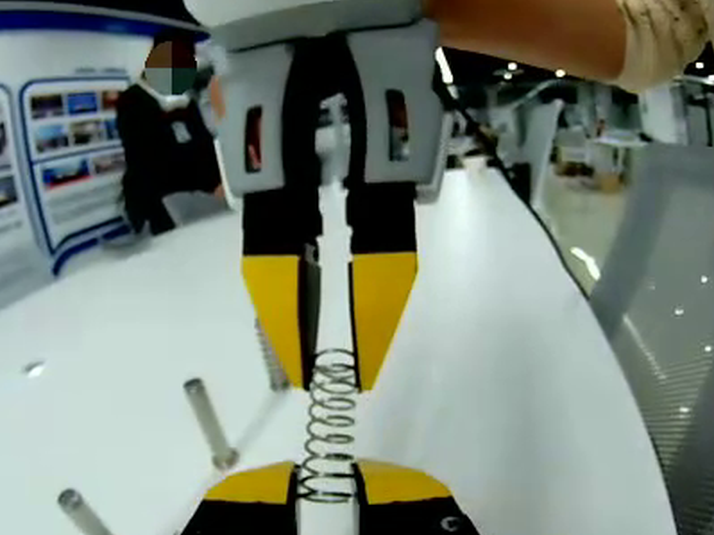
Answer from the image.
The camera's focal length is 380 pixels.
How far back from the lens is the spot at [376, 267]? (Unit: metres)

0.114 metres

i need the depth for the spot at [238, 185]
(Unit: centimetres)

12.4 centimetres

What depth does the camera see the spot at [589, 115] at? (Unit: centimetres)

383.5 centimetres

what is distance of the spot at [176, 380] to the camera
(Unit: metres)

0.287 metres

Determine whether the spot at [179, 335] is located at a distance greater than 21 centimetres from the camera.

yes

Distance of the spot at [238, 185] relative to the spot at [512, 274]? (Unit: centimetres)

36.1 centimetres

